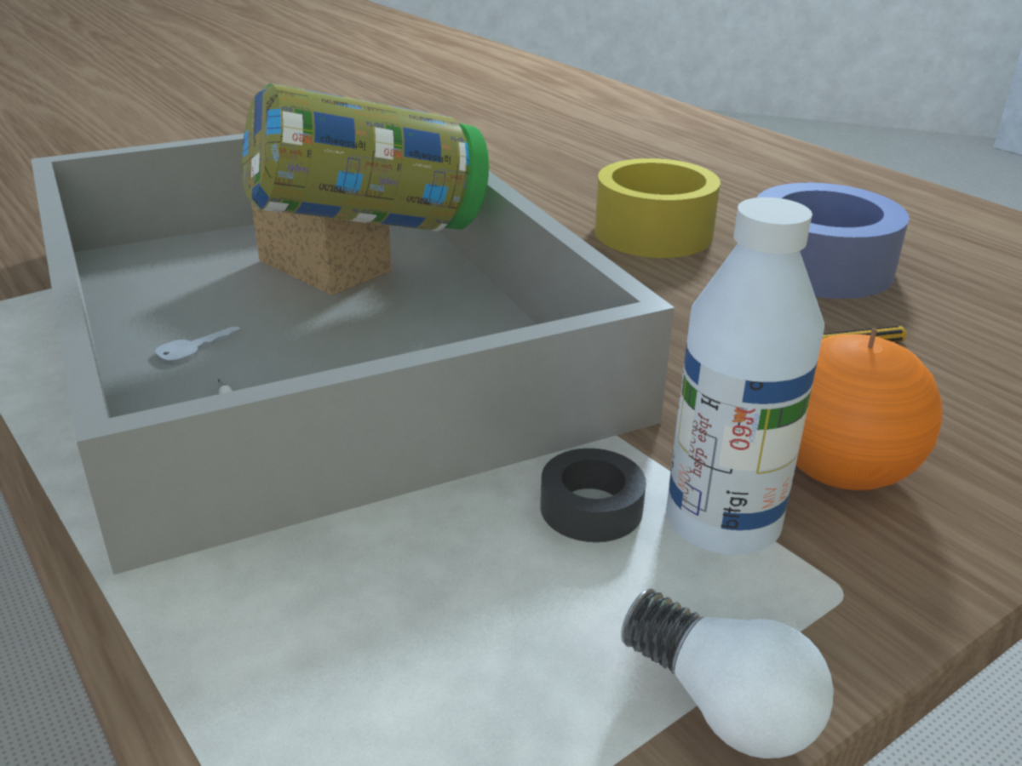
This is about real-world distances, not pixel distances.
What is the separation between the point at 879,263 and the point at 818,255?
0.046 m

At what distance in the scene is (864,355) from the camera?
468 millimetres

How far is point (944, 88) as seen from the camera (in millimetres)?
3401

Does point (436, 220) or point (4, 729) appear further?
point (4, 729)

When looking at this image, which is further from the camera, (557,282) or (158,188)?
(158,188)

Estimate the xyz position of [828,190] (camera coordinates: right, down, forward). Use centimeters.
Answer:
(24.9, -15.2, 74.7)

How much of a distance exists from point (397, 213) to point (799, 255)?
30.2 cm

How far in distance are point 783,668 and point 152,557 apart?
0.285 metres

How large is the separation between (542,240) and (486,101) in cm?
57.3

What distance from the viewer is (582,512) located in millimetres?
453

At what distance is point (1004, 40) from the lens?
3268mm

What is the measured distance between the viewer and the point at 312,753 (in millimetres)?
358

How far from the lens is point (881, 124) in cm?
352.6

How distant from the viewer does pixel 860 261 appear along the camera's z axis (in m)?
0.677

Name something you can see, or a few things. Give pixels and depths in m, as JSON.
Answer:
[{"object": "key", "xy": [190, 348], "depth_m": 0.604}]

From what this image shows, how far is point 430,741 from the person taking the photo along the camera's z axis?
14.30 inches

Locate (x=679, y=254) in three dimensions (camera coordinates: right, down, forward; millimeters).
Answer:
(133, -101, 750)

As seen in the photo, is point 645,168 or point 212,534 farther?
point 645,168
